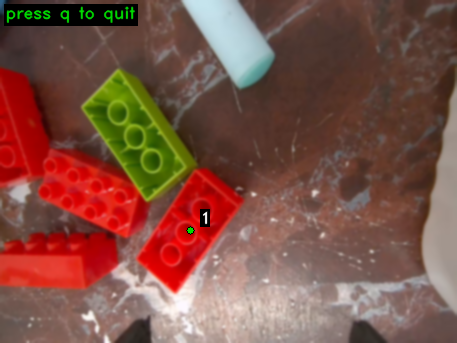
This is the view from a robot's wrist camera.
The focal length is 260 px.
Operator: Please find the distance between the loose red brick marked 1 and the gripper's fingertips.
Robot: roughly 7.3cm
